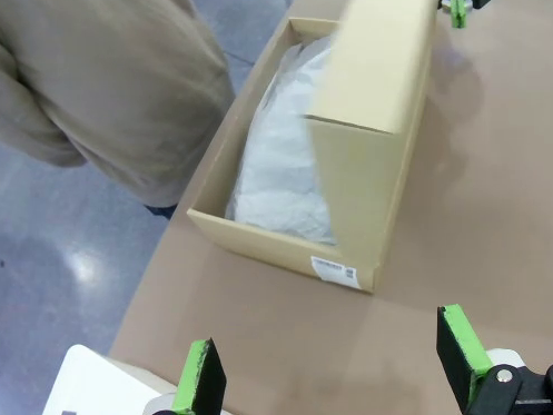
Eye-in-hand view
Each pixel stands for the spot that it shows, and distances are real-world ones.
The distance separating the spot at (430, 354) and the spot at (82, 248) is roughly 62.4 in.
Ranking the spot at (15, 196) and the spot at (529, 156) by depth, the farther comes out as the spot at (15, 196).
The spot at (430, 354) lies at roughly 16.7 in from the camera.
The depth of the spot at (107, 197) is 67.5 in.
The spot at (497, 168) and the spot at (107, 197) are 63.7 in apart.
